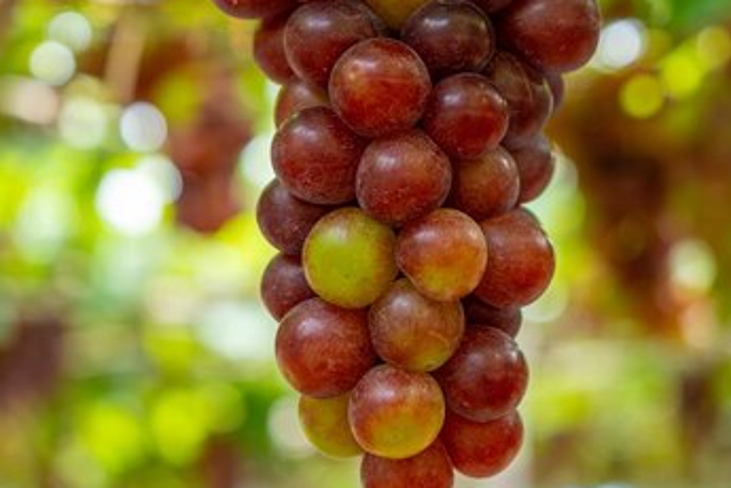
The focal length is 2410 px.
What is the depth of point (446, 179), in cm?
55.9
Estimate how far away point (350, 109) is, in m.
0.558
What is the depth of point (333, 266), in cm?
55.7
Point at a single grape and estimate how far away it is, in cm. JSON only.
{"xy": [323, 349], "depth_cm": 55.5}
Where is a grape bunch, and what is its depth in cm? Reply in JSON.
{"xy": [414, 75], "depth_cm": 55.8}
